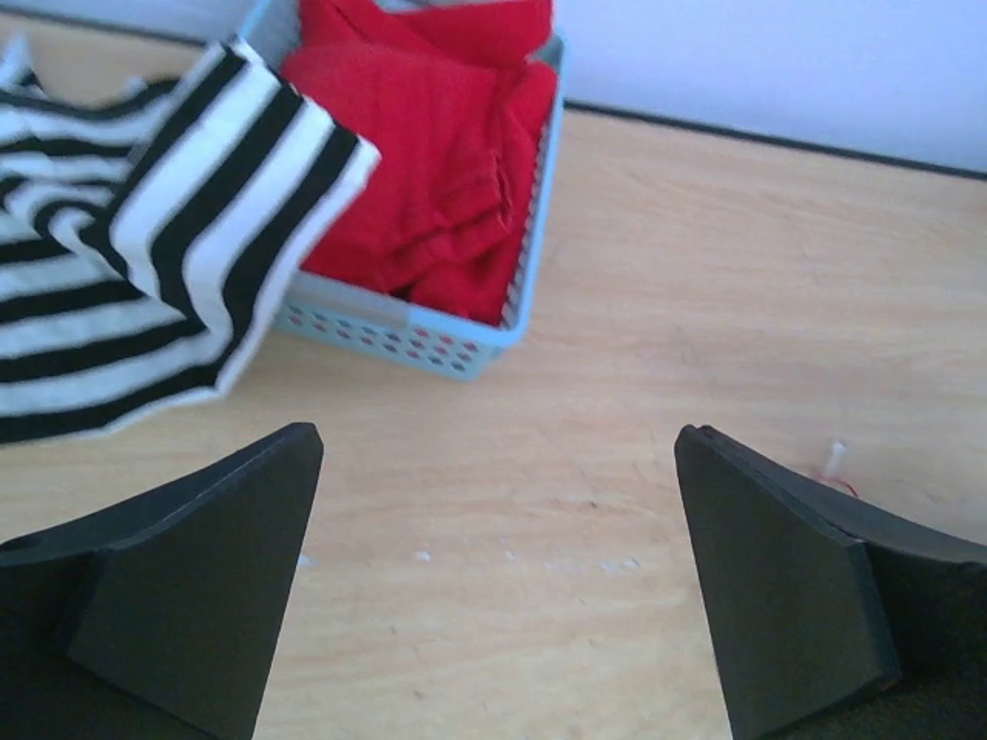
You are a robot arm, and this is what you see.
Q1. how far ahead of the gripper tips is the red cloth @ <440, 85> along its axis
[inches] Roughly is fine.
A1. 14 inches

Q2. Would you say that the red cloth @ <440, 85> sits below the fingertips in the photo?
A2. No

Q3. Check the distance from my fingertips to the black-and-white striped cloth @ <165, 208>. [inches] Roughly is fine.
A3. 9 inches

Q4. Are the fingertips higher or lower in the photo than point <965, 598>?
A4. Higher

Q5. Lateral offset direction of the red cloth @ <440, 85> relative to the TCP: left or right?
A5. Left

